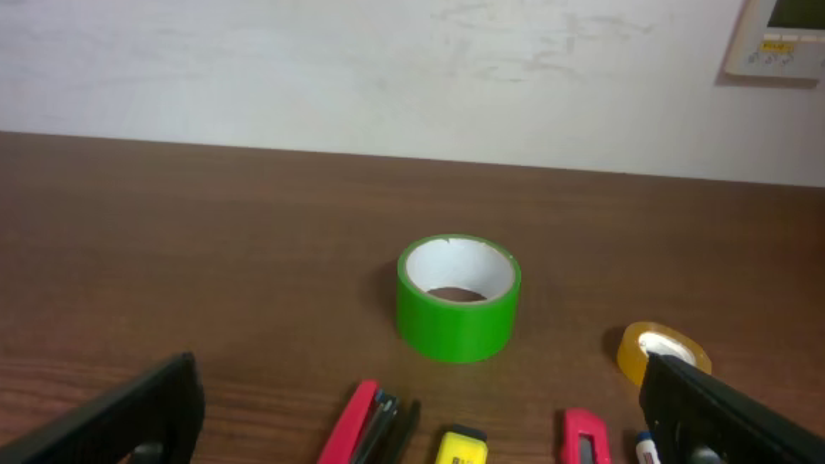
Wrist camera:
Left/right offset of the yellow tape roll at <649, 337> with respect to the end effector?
Looks like 15.7 cm right.
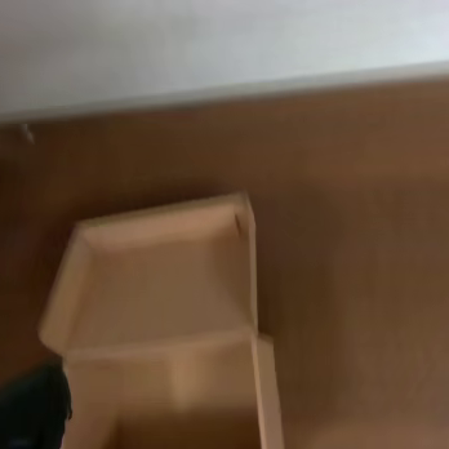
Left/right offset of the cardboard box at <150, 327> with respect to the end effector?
Looks like 12.9 cm left.
